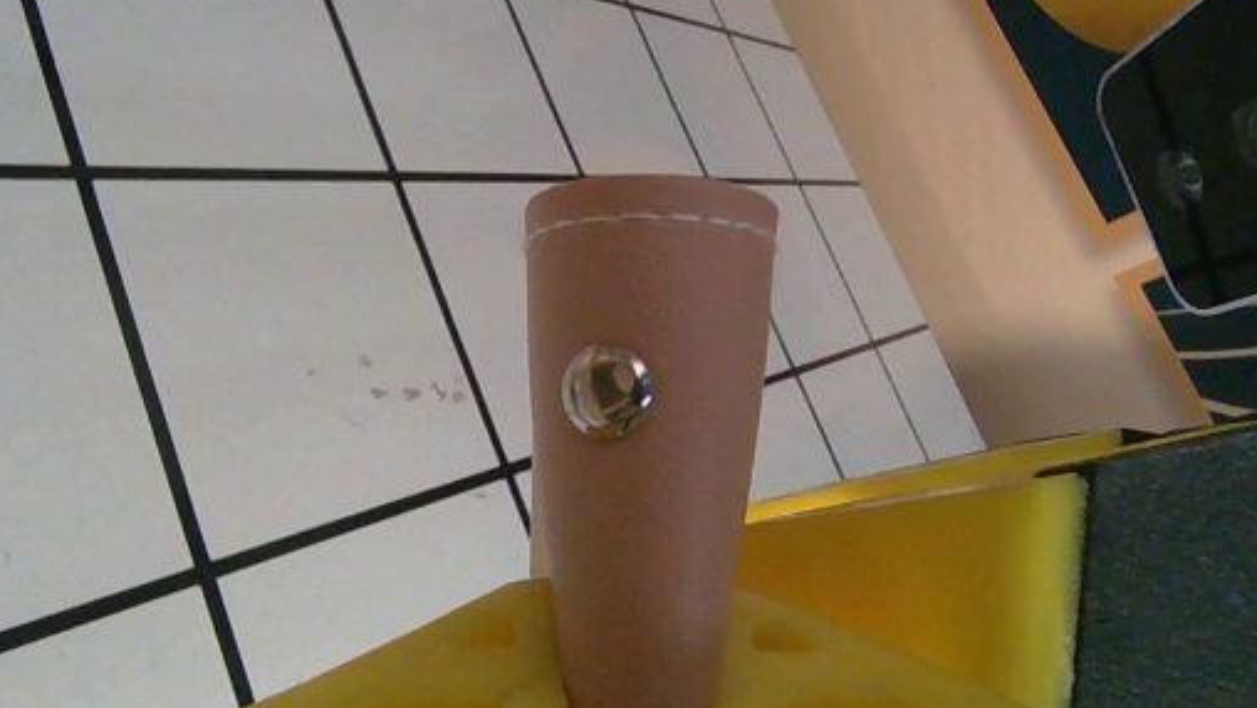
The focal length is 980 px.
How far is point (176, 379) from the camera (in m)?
0.229
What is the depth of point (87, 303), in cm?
22.2
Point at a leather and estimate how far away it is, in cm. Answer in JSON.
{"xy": [649, 266], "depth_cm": 6.9}
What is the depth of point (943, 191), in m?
0.658
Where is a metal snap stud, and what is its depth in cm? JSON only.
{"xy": [604, 389], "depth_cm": 6.9}
